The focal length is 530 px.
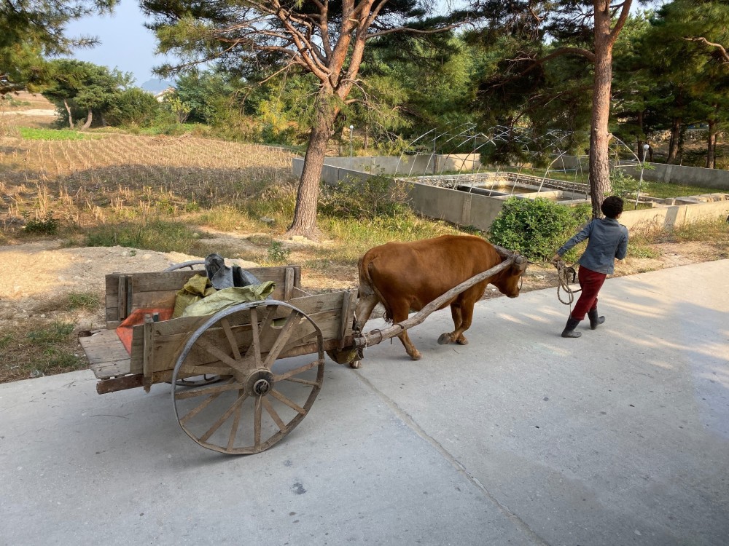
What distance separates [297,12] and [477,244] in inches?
322

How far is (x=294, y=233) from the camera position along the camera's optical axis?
1112 cm

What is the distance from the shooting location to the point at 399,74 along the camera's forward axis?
12.7 metres

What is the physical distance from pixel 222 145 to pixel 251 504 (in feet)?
97.3

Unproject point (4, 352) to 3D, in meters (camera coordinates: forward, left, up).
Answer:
(5.00, 3.37, -0.75)

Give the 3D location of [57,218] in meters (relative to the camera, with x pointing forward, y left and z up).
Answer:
(11.18, 6.41, 1.15)

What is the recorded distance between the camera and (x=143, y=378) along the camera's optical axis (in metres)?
3.28

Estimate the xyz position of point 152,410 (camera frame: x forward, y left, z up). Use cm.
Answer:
(414, 164, -107)

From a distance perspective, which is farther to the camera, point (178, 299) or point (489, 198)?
point (489, 198)

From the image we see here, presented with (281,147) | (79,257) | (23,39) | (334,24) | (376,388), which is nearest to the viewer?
(376,388)

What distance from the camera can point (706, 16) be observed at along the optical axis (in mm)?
9891

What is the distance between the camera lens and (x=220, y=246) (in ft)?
31.7

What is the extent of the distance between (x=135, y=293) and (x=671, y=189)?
857 inches

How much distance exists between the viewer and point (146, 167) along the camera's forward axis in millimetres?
20453

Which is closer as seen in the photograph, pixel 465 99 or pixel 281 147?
pixel 465 99

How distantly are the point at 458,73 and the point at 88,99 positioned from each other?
40081 millimetres

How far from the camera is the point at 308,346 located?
393 cm

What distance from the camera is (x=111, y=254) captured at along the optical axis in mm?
7855

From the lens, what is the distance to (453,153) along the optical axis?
24891 millimetres

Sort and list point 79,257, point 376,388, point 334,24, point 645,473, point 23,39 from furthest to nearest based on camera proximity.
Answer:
1. point 334,24
2. point 23,39
3. point 79,257
4. point 376,388
5. point 645,473

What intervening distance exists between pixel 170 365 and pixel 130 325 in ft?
2.68

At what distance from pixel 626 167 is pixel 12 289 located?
24193mm

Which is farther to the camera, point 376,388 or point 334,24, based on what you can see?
point 334,24
